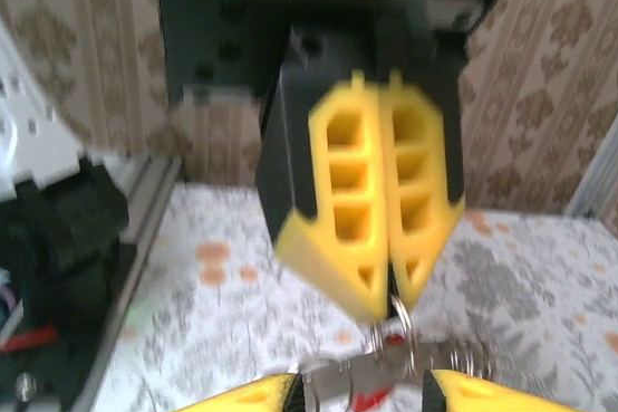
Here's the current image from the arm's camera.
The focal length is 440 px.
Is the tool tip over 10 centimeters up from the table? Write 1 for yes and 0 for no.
1

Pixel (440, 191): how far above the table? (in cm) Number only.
28.6

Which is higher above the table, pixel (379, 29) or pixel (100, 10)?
pixel (379, 29)

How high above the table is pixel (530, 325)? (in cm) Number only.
0.0

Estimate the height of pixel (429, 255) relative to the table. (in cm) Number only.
27.1

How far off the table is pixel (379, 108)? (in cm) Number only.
30.5

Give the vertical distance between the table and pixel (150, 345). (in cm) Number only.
0.0

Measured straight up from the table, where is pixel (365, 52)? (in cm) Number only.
31.5

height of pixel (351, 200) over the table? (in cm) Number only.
28.5

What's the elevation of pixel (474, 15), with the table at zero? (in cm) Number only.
32.6

